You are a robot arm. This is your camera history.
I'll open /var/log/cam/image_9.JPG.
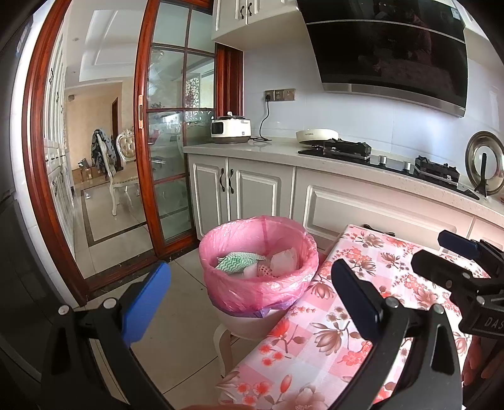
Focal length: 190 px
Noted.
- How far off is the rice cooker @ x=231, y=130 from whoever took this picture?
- 1182 mm
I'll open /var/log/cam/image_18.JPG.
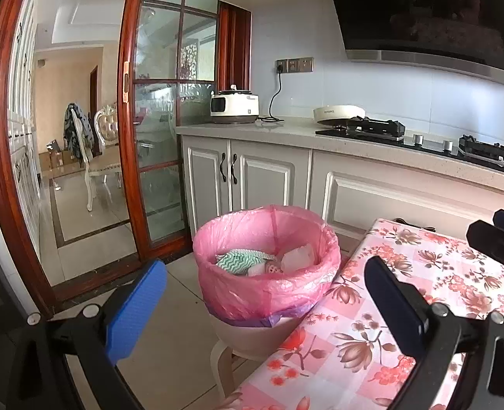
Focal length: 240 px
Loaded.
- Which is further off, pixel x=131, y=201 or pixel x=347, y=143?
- Pixel x=131, y=201
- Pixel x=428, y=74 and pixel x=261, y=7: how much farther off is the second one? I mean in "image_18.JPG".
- 437 mm
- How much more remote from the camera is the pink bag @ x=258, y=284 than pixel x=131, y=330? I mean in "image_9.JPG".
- 227 mm
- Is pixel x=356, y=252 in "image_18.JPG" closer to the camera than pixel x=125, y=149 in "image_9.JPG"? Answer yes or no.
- Yes
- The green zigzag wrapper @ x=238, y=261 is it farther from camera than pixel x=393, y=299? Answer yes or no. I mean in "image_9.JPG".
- Yes
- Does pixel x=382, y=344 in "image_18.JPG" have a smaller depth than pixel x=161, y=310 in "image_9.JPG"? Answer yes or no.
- Yes
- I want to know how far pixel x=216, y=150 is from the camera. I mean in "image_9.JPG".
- 978 mm
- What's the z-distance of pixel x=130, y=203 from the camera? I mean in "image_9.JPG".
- 2387 mm
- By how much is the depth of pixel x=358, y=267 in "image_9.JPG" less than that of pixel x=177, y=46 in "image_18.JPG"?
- 753 mm
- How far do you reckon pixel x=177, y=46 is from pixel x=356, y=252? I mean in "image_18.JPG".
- 1429 mm
